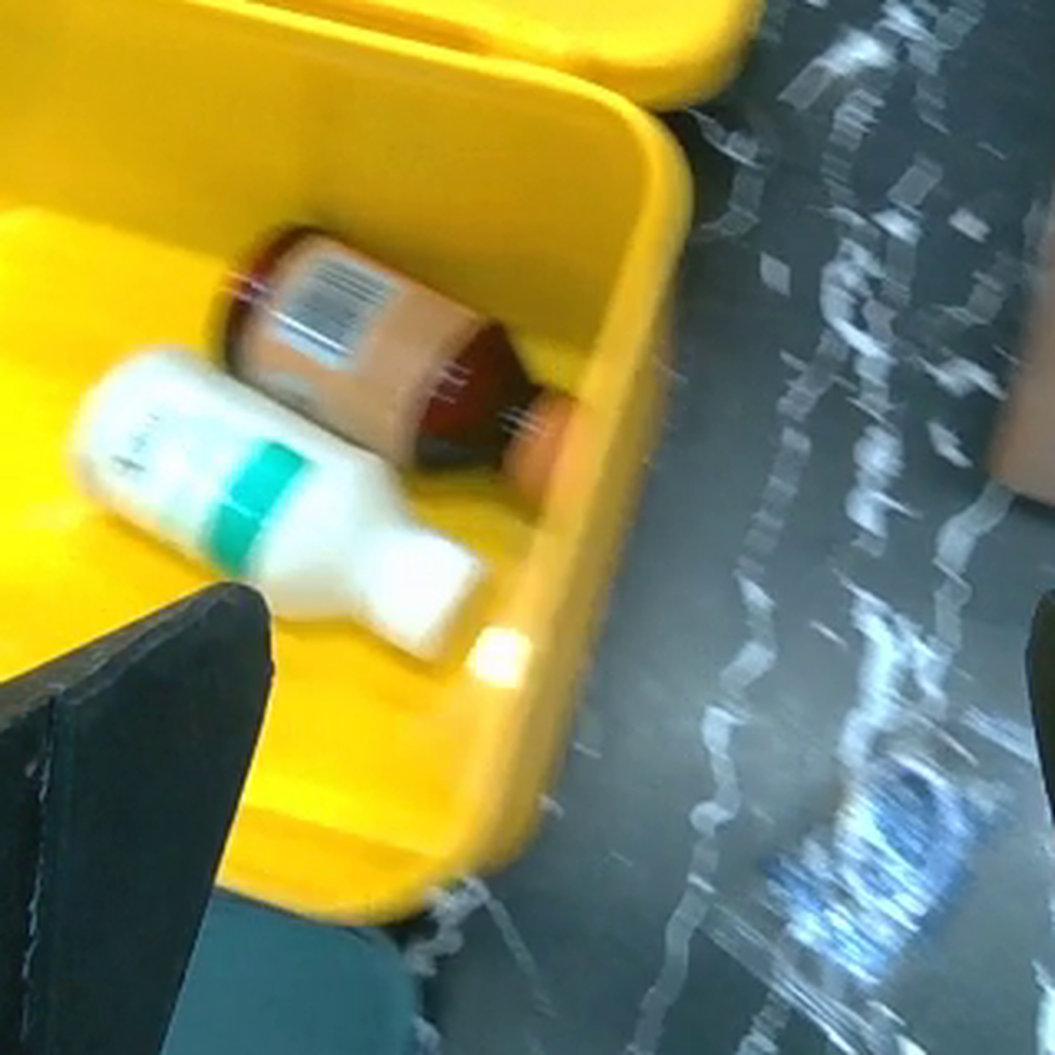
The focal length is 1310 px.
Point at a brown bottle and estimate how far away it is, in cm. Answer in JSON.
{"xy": [372, 352], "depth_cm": 31.4}
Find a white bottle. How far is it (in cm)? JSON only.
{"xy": [190, 451], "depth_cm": 30.4}
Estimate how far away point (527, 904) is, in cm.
32.4
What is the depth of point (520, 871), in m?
0.326
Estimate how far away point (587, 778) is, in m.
0.333
